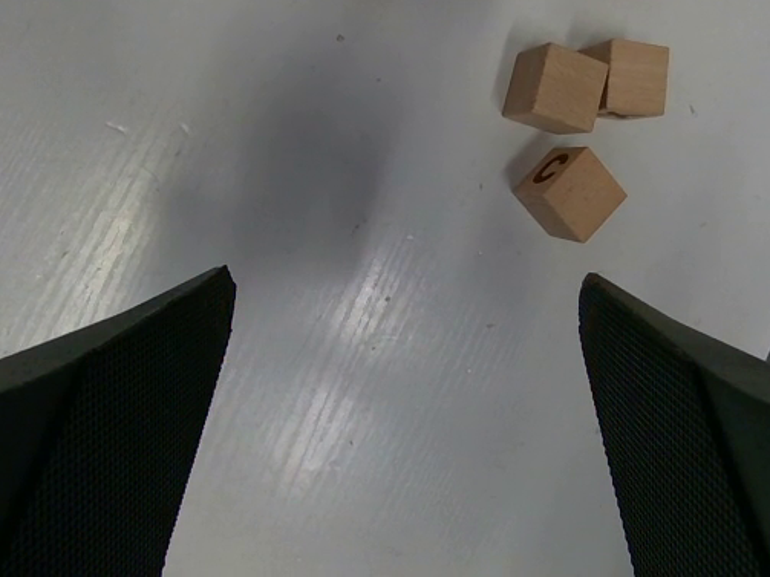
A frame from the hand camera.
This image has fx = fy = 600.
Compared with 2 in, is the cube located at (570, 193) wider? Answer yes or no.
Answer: No.
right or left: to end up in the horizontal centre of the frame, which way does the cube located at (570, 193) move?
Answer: Left.
